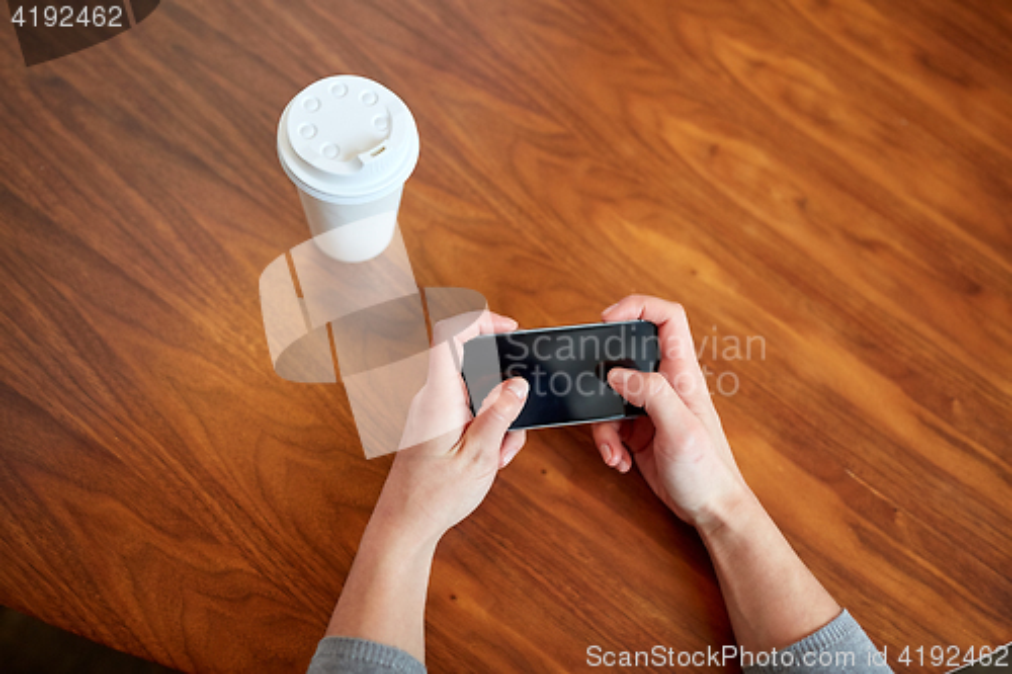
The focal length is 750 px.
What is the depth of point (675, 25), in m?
0.692
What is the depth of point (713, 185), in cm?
64.6
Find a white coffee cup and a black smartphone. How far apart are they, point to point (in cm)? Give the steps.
White coffee cup: pixel (349, 162), depth ≈ 45.3 cm
Black smartphone: pixel (561, 369), depth ≈ 53.4 cm
Gap across the image ≈ 18.6 cm
Depth gap = 53.4 - 45.3 = 8.1 cm
Distance = sqrt(gap across the image^2 + depth gap^2) = sqrt(18.6^2 + 8.1^2) = 20.3 cm
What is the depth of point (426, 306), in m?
0.588
